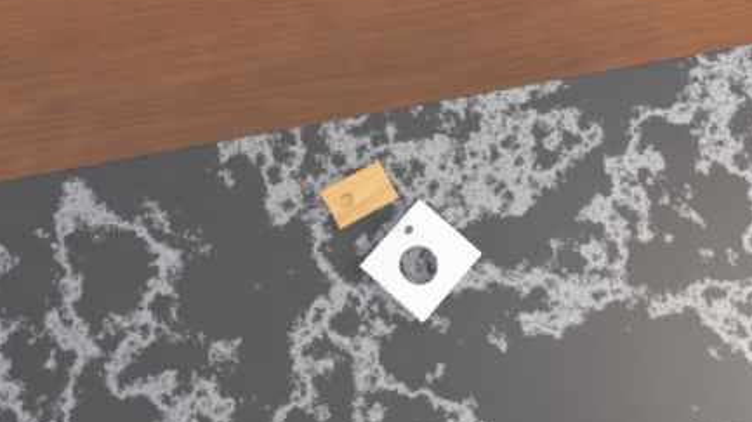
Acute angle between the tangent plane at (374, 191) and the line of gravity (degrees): 90 degrees
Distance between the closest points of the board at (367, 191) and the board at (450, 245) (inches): 0.7 in
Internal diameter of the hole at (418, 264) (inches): 1.5 in
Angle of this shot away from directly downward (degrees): 9 degrees
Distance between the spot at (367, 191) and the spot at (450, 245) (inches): 3.9 in
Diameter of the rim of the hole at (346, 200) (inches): 0.6 in
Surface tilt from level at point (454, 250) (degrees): 0 degrees
